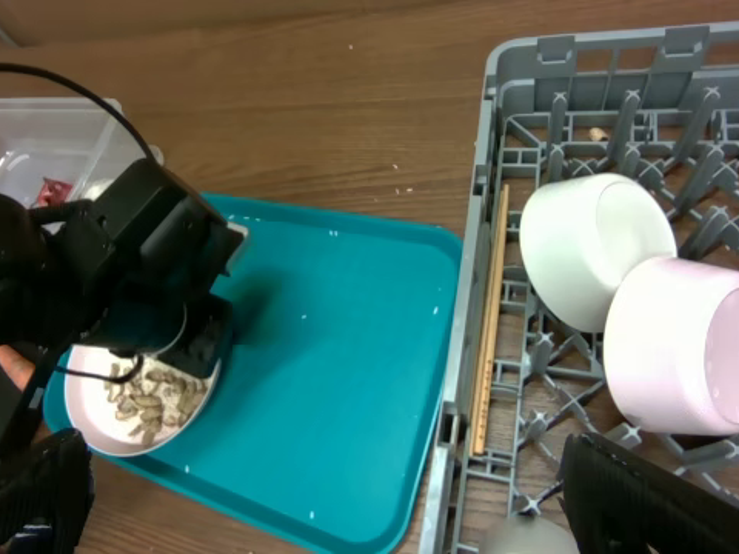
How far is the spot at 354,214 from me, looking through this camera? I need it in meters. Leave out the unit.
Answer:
0.516
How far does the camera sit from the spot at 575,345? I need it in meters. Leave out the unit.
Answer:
0.423
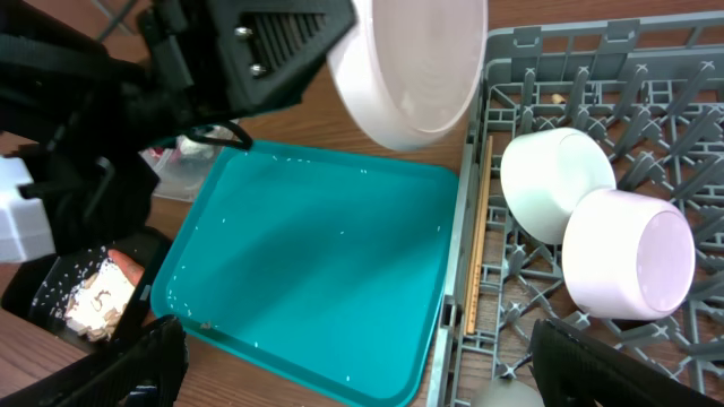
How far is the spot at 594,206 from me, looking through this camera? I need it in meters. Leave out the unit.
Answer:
0.309
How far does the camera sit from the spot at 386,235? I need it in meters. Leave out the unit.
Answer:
0.478
